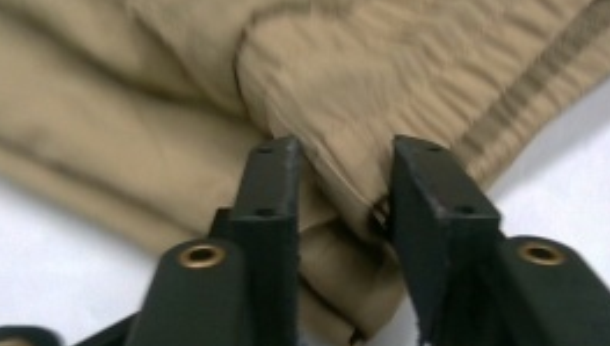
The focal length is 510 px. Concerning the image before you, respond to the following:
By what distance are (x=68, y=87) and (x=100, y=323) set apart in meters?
0.073

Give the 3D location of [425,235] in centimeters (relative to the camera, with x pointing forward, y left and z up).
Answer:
(8.2, -2.0, -1.0)

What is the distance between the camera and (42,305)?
0.400 ft

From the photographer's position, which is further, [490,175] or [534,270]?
[490,175]

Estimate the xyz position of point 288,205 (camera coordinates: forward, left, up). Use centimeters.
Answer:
(7.9, 0.2, -0.5)

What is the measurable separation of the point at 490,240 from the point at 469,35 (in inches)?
2.91

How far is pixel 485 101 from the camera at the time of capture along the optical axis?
120mm

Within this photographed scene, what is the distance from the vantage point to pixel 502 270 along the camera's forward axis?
6.9cm

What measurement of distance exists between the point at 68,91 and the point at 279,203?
100mm

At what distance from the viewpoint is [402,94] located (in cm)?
11.9

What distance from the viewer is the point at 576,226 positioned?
0.415 ft

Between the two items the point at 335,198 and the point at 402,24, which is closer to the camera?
the point at 335,198

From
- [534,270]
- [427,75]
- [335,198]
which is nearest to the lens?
[534,270]

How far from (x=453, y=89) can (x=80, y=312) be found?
105 mm

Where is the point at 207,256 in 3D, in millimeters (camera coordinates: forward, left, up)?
(75, 14, -13)

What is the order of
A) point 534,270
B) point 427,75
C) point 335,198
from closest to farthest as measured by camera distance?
point 534,270 → point 335,198 → point 427,75

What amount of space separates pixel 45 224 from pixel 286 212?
8.8cm

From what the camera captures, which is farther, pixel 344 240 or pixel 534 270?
pixel 344 240

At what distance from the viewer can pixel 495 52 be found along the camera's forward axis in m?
0.129

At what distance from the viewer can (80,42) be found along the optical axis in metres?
0.141

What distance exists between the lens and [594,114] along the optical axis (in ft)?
0.485

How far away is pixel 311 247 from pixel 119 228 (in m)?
0.053

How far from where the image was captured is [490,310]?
73mm
